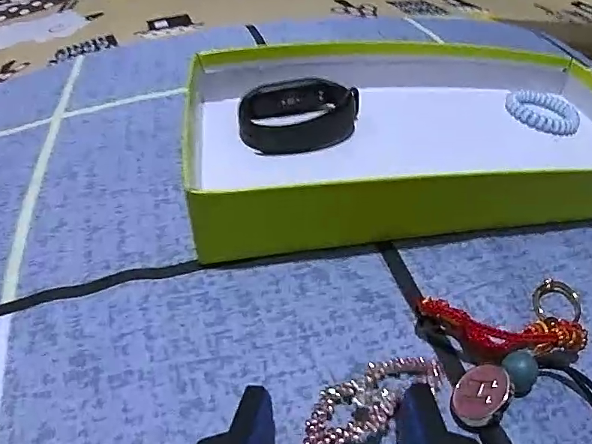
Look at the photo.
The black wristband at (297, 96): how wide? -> 6.3 centimeters
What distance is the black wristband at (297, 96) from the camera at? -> 25.0 centimeters
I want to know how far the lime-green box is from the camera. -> 23.5 centimeters
